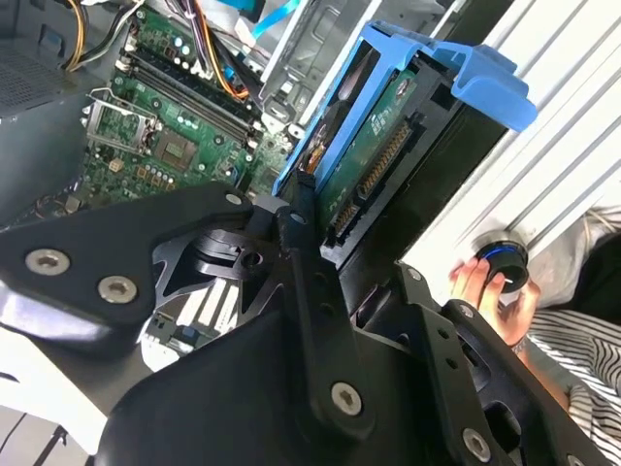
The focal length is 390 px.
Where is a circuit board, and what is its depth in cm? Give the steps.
Pixel: (375, 135)
Edge pixels: (322, 226), (415, 83)
Size in the image = √((415 - 322)² + (226 - 83)²) = 171 px
True size ≈ 5.4 cm
Distance = focal length · true size / size in the image = 390 · 5.4 / 171 = 12.3 cm
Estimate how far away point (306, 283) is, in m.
0.09
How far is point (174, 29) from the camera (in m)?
0.37
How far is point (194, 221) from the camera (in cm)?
9.2
